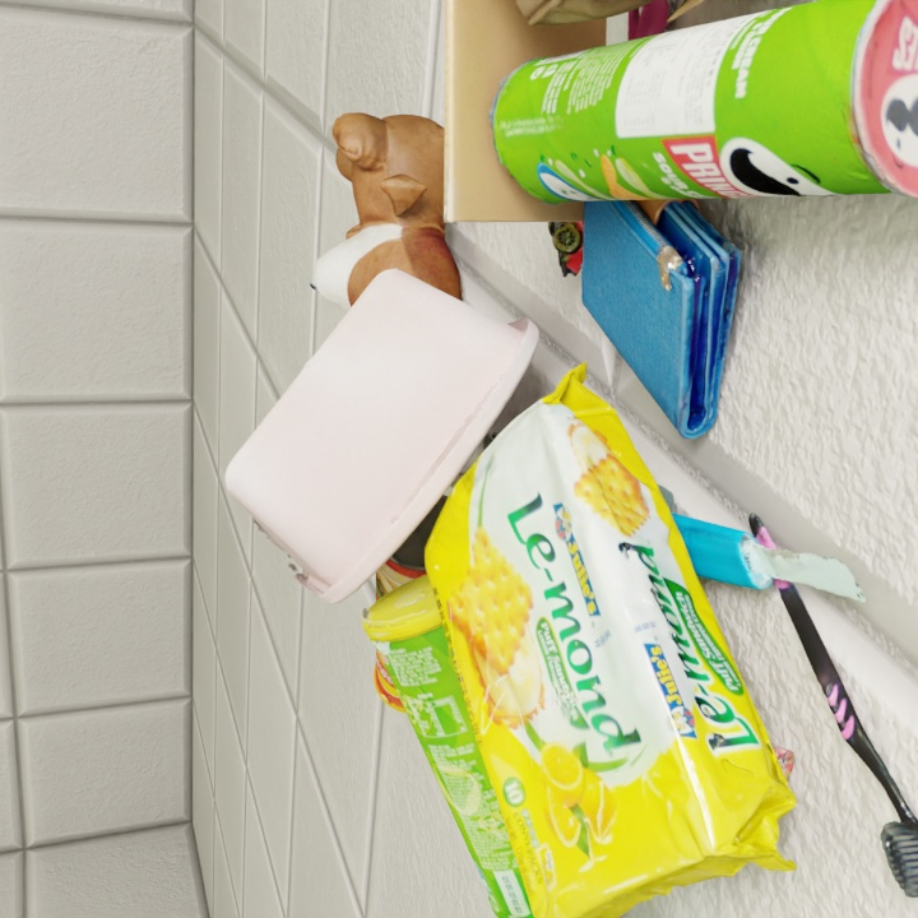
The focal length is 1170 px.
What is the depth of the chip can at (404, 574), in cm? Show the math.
Edges: (445, 494), (399, 712)
Physical size across the view ~ 16.8 cm
Size in the image = sqrt((445 - 399)**2 + (712 - 494)**2) = 223 px
Depth = focal length * physical size / size in the image = 1170 * 16.8 / 223 = 88.1 cm
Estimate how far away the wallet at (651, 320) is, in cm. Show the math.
Edges: (687, 201), (687, 438)
Physical size across the view ~ 12.0 cm
Size in the image = 438 - 201 = 237 px
Depth = focal length * physical size / size in the image = 1170 * 12.0 / 237 = 59.2 cm
